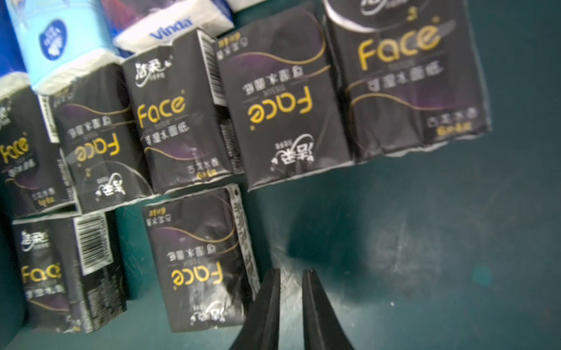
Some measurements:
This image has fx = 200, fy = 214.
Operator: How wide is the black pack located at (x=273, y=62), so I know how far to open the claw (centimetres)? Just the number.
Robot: 4.4
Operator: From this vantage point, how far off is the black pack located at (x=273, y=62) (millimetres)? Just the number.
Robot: 80
